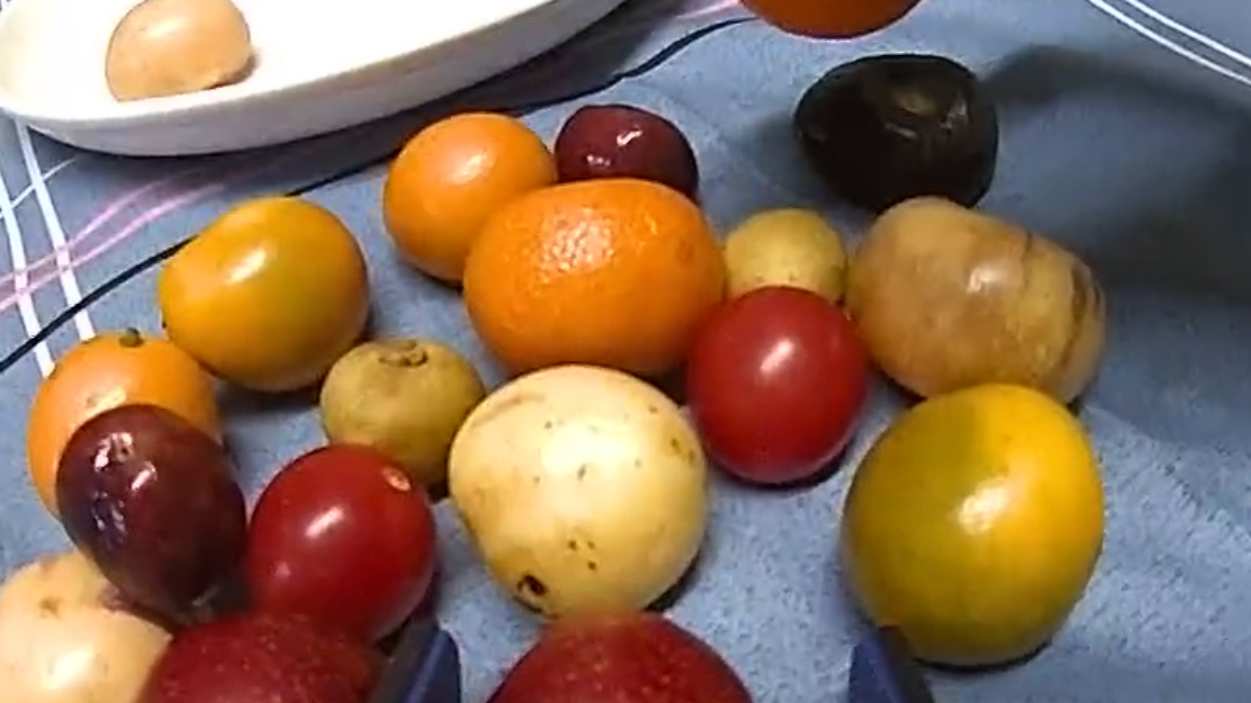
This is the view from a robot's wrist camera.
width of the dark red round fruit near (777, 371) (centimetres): 2.9
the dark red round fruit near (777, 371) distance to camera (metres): 0.149
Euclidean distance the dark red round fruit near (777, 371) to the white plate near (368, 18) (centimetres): 20.7
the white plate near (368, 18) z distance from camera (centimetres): 28.0
